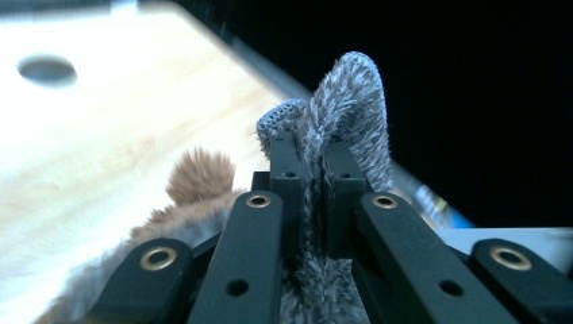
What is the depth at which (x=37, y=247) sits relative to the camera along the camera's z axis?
0.21m

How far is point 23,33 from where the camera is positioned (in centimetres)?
31.1

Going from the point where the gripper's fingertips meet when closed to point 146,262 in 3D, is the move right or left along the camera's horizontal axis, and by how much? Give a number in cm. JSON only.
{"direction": "left", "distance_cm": 3.3}

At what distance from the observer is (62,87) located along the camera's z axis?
0.958 ft

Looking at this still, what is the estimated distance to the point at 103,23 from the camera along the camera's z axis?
14.64 inches

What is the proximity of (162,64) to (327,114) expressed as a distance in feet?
1.11

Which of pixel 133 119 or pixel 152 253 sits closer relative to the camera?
pixel 152 253

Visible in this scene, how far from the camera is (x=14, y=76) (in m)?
0.28

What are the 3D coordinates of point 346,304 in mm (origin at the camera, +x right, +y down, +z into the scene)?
(20, 47, 96)

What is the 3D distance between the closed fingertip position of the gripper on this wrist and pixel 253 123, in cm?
27.6

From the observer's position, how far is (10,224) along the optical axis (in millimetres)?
208

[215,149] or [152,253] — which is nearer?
[152,253]

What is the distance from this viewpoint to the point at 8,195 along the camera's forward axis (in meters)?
0.22

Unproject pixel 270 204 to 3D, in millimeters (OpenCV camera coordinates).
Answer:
(-4, 11, 75)

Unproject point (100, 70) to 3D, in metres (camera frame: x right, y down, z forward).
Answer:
(-0.207, -0.102, 0.324)

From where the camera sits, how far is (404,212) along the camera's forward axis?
0.236 ft

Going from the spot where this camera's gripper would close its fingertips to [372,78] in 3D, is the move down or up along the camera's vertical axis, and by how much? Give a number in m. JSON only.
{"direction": "up", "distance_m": 0.027}

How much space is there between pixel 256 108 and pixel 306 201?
0.32 m

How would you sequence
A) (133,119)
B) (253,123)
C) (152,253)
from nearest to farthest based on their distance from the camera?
(152,253), (133,119), (253,123)

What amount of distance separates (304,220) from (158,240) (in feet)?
0.14

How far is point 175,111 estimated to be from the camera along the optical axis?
33.4cm

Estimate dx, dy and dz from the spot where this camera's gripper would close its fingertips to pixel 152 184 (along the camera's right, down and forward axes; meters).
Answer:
(-0.129, 0.025, 0.163)

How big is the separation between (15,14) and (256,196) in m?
0.42

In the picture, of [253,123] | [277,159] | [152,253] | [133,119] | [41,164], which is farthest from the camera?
[253,123]

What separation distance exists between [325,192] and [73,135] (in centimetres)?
27.5

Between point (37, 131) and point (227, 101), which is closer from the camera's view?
point (37, 131)

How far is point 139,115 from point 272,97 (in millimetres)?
183
